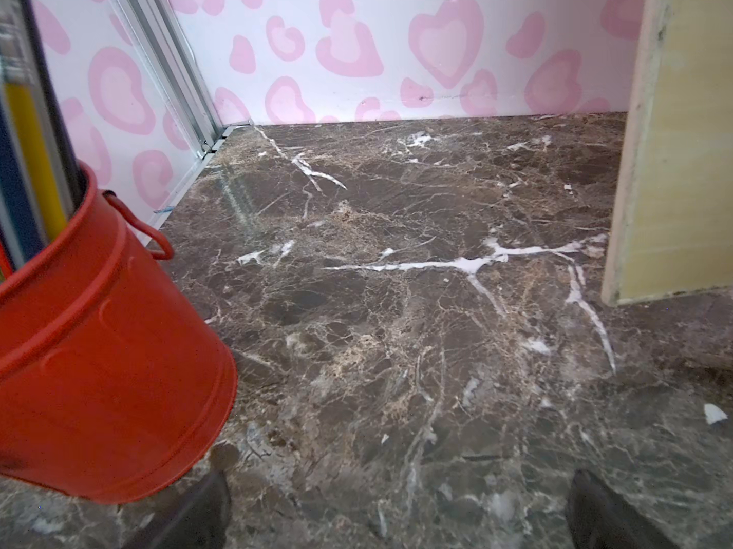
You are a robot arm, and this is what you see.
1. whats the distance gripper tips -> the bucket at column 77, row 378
~110 millimetres.
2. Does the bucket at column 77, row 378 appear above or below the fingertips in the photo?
Above.
